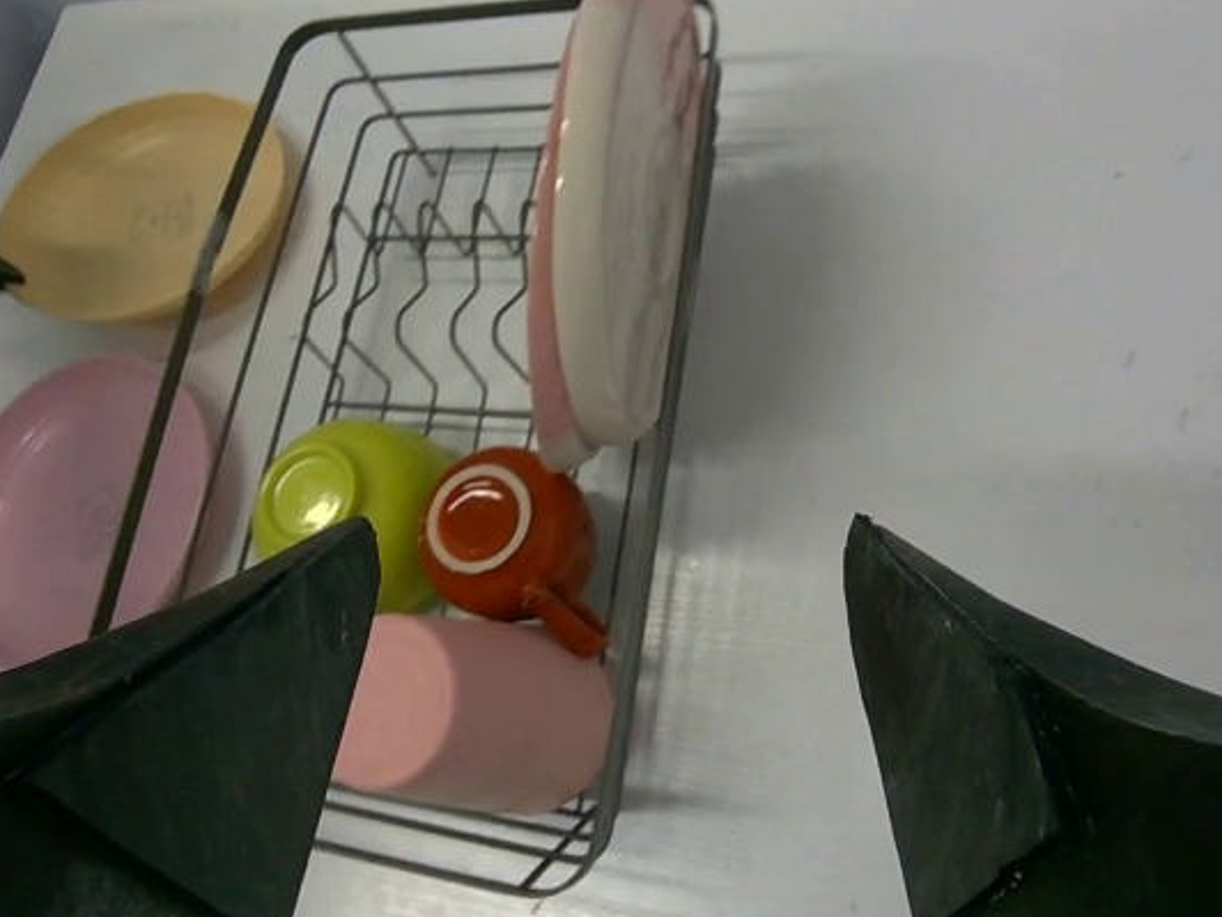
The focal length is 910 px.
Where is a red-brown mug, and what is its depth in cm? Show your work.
Pixel: (511, 527)
Opposite edges: (429, 503), (593, 569)
Span in pixels = √((593 − 429)² + (569 − 503)²) = 177 px
Actual span ≈ 8.2 cm
Depth = focal length × actual span ÷ span in pixels = 910 × 8.2 ÷ 177 = 42.2 cm
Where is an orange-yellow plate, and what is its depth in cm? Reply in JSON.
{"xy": [106, 219], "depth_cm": 63.9}
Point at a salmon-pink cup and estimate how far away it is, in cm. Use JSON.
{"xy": [474, 713], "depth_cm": 31.4}
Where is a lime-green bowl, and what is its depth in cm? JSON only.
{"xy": [352, 469], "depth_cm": 43.3}
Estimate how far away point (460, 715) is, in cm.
30.8
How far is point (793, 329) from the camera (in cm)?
48.5
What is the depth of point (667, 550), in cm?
46.3
